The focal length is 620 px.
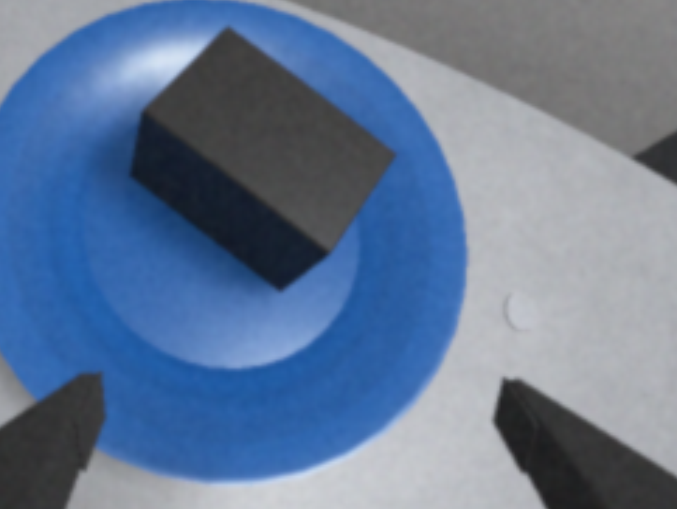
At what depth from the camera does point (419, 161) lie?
254 millimetres

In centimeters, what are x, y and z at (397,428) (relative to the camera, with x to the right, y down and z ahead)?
(2.4, 6.7, 23.5)

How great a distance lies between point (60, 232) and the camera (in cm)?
19.9

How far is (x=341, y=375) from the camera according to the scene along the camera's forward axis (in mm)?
221

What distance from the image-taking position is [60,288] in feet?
0.631

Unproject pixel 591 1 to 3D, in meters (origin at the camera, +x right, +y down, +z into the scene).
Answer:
(0.223, -0.214, 0.481)

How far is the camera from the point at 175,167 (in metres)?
0.192

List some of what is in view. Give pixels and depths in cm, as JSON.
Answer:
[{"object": "block", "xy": [257, 158], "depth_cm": 18.3}, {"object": "plate", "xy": [181, 296], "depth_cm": 21.3}]

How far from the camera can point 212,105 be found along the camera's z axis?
18.2 cm

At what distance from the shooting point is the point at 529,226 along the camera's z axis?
29.0 centimetres

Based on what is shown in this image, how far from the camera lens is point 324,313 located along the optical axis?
0.763 feet
